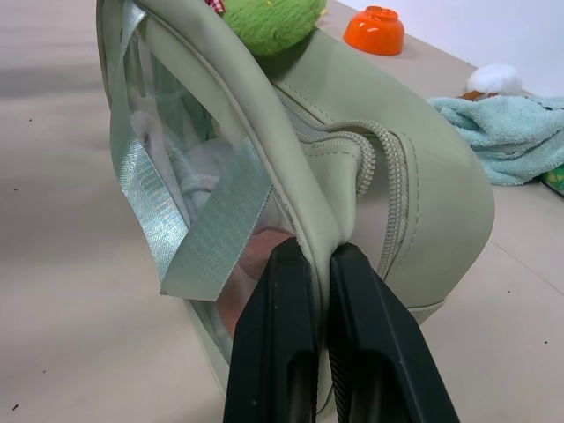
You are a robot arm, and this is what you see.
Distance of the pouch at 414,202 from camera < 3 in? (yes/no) No.
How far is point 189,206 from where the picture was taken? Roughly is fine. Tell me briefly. I'd estimate 8 in.
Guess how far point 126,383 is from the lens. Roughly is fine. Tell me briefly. That's 7 in.
